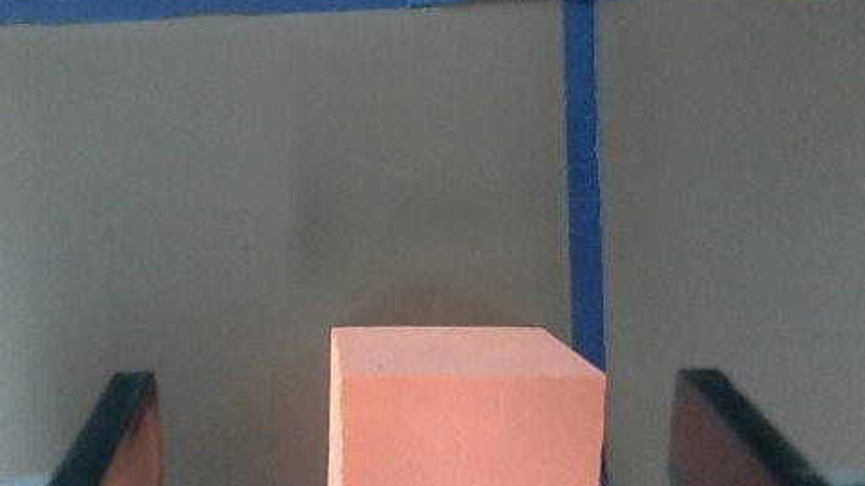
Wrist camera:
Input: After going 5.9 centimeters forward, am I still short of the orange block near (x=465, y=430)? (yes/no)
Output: no
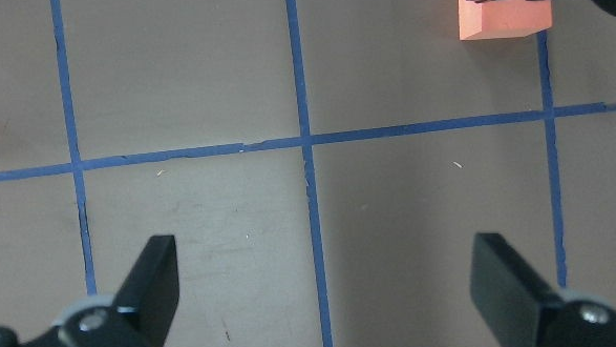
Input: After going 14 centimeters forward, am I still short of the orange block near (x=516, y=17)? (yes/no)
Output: yes
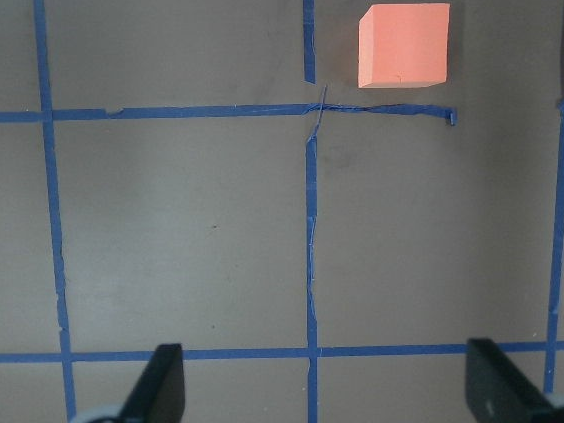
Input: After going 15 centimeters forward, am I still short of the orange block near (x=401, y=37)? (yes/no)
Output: yes
